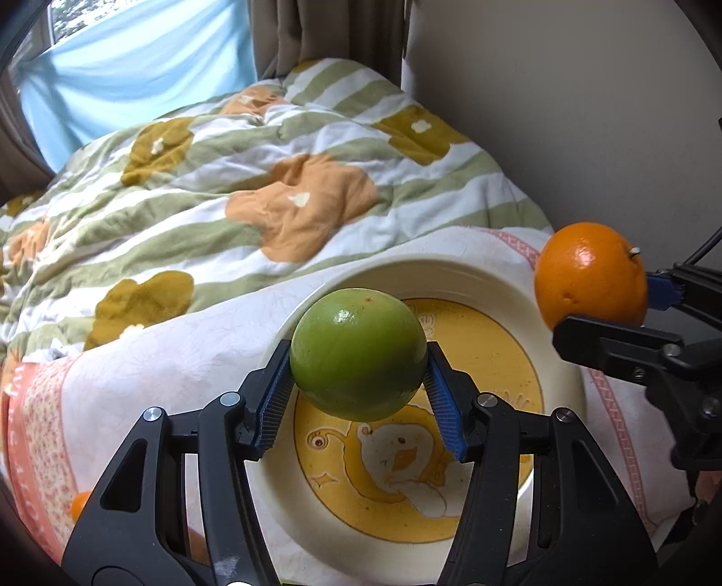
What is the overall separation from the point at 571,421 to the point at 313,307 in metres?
0.099

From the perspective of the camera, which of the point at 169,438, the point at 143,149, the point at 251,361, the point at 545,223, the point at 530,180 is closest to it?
the point at 169,438

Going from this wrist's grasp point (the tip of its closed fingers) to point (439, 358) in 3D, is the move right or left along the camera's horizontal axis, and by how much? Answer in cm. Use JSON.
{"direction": "right", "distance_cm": 3.1}

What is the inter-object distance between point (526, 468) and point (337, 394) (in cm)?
14.3

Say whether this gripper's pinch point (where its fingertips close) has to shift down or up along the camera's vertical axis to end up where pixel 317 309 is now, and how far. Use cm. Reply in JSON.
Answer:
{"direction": "up", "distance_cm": 2.3}

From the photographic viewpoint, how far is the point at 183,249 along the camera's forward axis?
406 millimetres

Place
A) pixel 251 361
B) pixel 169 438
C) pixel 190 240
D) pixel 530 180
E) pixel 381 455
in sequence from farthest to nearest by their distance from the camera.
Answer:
1. pixel 530 180
2. pixel 190 240
3. pixel 251 361
4. pixel 381 455
5. pixel 169 438

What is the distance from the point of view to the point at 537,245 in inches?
8.52

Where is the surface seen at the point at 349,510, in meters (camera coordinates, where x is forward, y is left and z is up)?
(0.111, 0.006, -0.128)

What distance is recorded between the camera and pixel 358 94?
68.0 centimetres

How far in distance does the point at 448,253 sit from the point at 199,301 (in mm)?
339

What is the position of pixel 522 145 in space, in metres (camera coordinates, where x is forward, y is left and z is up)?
(0.640, -0.474, 0.380)

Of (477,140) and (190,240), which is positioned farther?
(477,140)

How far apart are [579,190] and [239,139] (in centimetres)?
82.3

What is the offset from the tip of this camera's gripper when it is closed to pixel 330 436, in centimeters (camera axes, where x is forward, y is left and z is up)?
(0.5, 1.6, -5.4)

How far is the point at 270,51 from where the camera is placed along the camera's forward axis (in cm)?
71.1

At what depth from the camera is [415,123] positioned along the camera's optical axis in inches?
24.14

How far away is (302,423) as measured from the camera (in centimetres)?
13.7

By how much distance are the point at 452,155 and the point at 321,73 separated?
1.688 ft

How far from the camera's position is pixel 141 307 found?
1.152 feet

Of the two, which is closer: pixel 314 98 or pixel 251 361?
pixel 251 361

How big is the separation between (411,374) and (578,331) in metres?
0.063

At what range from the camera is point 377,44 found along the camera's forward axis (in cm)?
84.3

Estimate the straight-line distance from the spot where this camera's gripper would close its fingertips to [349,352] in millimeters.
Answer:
44

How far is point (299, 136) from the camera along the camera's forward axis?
54.7 cm

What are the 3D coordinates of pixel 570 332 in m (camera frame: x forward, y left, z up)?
(0.074, -0.073, -0.020)
